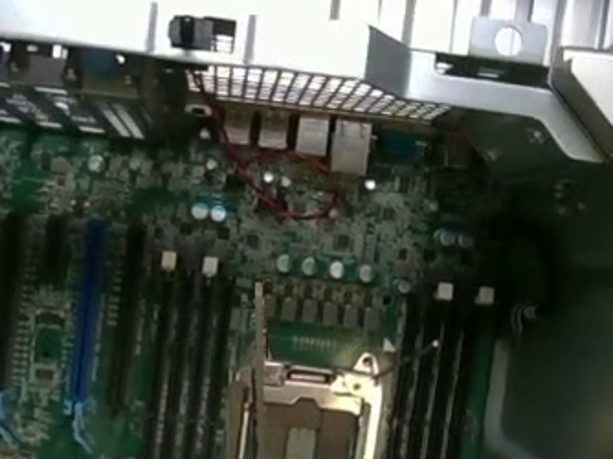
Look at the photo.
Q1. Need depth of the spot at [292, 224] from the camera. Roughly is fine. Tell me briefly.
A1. About 0.37 meters.

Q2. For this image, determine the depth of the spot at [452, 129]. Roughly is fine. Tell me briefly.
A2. 0.35 meters.

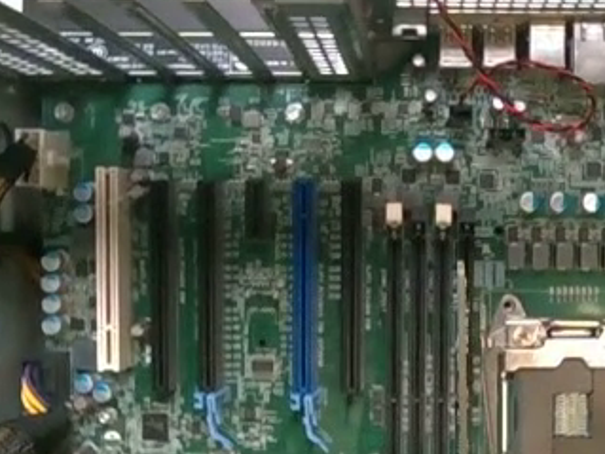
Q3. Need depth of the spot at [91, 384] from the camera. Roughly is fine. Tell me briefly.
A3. About 0.33 meters.

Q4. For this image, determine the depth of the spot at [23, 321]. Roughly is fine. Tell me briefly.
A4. 0.34 meters.

